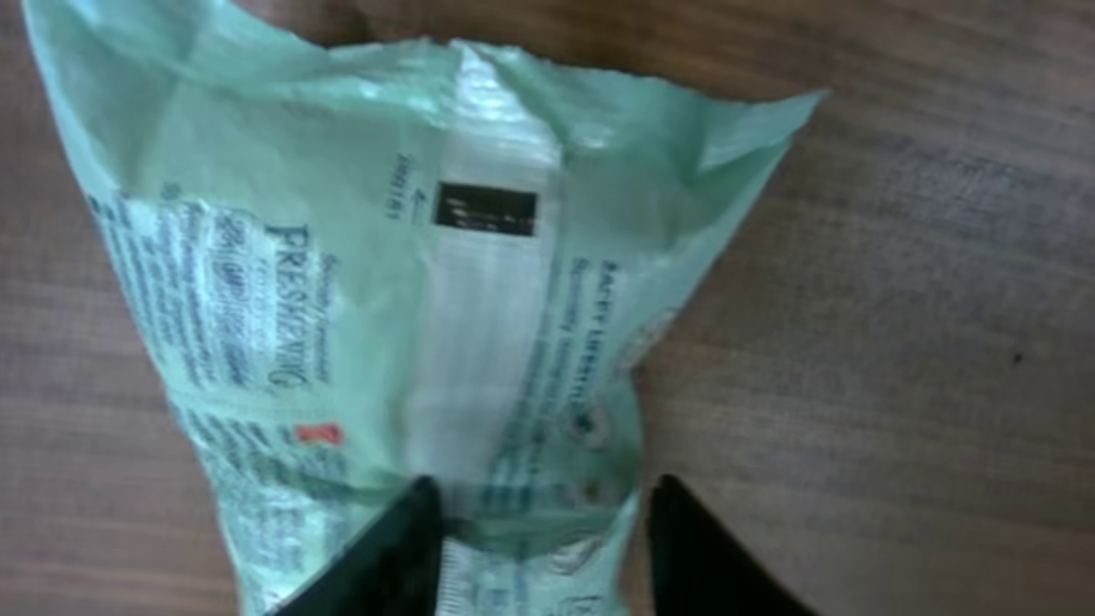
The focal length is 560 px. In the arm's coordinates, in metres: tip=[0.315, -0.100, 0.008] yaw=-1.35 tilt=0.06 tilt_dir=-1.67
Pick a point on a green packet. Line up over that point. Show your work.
Green packet: pixel (416, 221)
Going straight down, the gripper lands at: (544, 505)
Error right in the image ≈ -0.016 m
Error up in the image ≈ 0.050 m
Image right, in the arm's axes = (cos(yaw), sin(yaw)) = (cos(-1.35), sin(-1.35)) = (0.219, -0.976)
Image up, in the arm's axes = (-sin(yaw), cos(yaw)) = (0.976, 0.219)
Move = error right * image right + error up * image up = -0.016 * (0.219, -0.976) + 0.050 * (0.976, 0.219) = (0.045, 0.027) m
Goal = tip + move = (0.315, -0.100) + (0.045, 0.027) = (0.360, -0.073) m
Length of the move = sqrt(0.045^2 + 0.027^2) = 0.052 m
Already lined up (within 0.02 m)? 0.052 >= 0.02, so no
